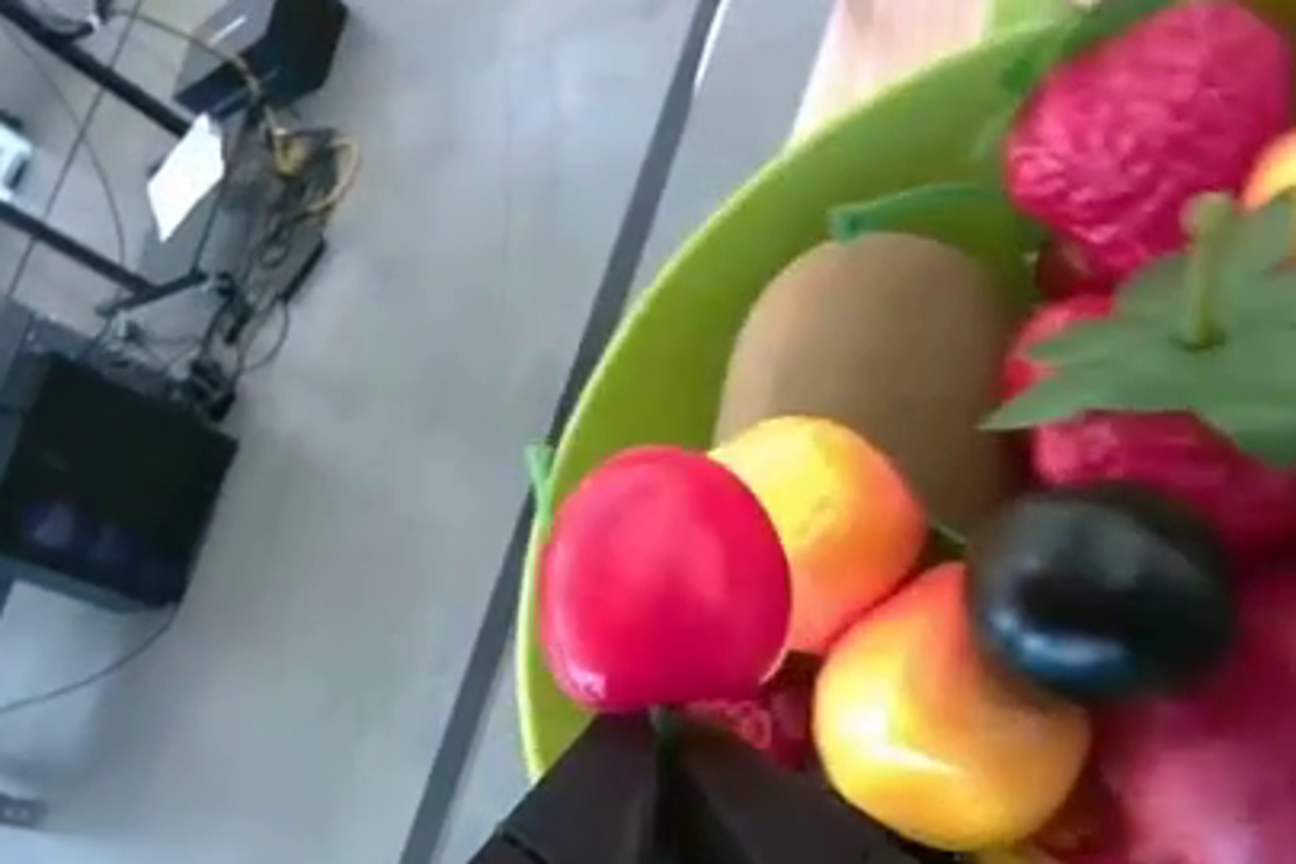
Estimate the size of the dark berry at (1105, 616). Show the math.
Real size: about 2.1 cm
Edges: (1086, 486), (1117, 698)
Apparent size = sqrt((1117 - 1086)^2 + (698 - 486)^2) = 214 px
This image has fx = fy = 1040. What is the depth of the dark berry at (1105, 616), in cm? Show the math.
Depth = focal length * real size / apparent size = 1040 * 2.1 / 214 = 10.2 cm
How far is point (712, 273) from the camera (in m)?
0.174
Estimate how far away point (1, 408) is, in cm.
224.4
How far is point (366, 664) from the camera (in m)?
2.031
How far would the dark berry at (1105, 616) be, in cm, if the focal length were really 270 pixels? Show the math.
Depth = focal length * real size / apparent size = 270 * 2.1 / 214 = 2.6 cm
